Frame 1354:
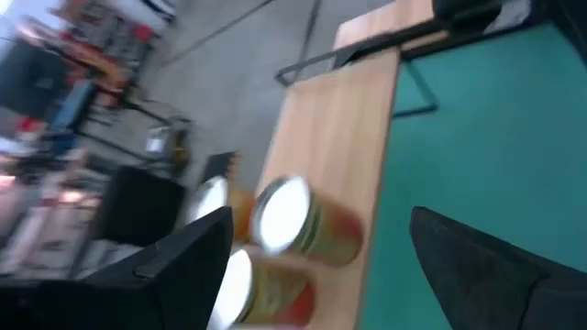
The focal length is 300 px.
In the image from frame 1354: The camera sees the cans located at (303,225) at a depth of 0.24 meters.
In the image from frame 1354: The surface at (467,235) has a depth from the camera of 0.08 meters.
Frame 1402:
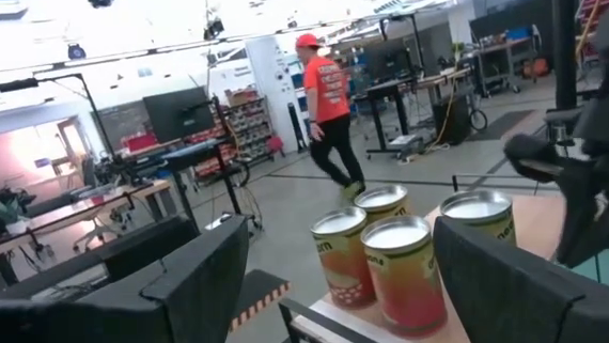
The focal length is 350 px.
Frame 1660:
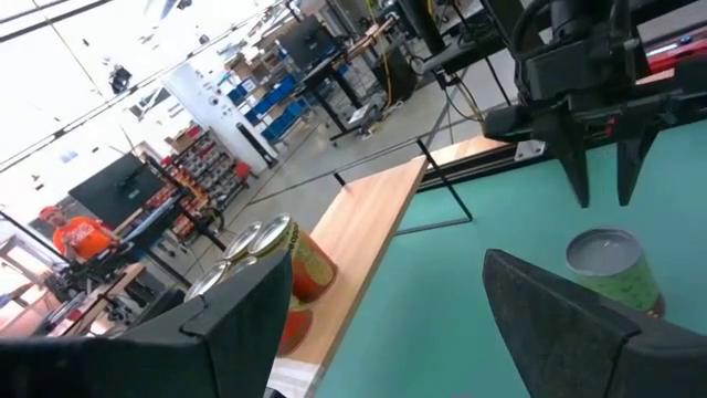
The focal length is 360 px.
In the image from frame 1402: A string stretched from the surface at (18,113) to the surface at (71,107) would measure 0.52 meters.
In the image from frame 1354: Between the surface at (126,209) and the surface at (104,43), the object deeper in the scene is the surface at (104,43).
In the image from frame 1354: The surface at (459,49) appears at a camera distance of 0.48 meters.
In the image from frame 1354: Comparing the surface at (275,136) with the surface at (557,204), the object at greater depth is the surface at (275,136).
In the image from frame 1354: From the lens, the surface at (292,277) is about 0.29 meters away.
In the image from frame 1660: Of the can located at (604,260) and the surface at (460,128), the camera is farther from the surface at (460,128).
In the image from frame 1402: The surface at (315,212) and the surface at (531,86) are 4.33 meters apart.
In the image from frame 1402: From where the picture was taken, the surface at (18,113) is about 4.01 meters away.
